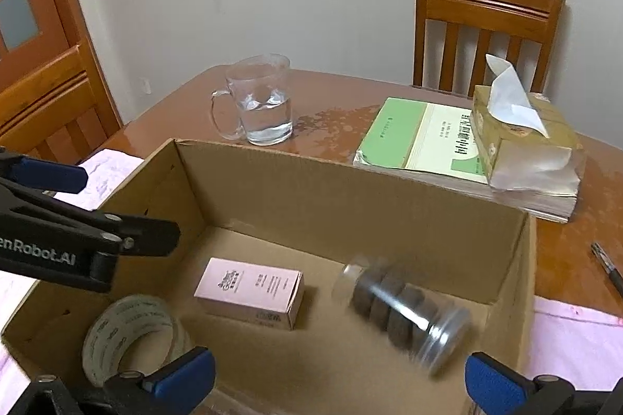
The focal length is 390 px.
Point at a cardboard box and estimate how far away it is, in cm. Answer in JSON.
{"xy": [254, 205], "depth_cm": 31.7}
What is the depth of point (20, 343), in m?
0.189
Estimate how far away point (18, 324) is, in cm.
18.7
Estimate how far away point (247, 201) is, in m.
0.315
